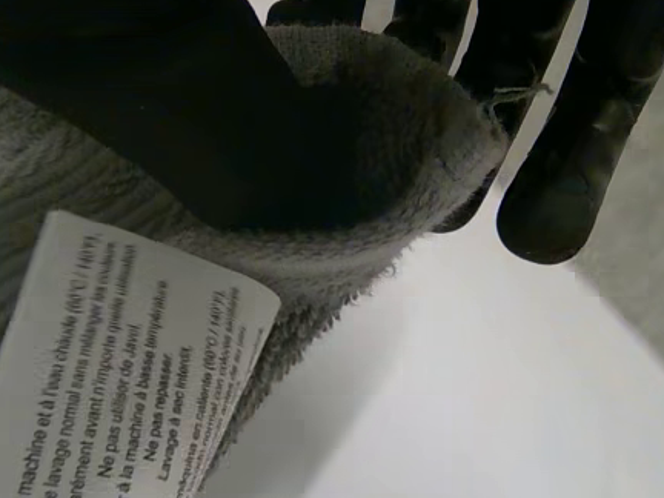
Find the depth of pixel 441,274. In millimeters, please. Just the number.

394

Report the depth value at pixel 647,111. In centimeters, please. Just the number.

50.7

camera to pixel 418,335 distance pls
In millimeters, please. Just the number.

322

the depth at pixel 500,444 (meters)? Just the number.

0.295

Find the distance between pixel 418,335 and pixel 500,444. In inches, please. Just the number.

2.7

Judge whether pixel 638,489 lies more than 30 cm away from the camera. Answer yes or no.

Yes

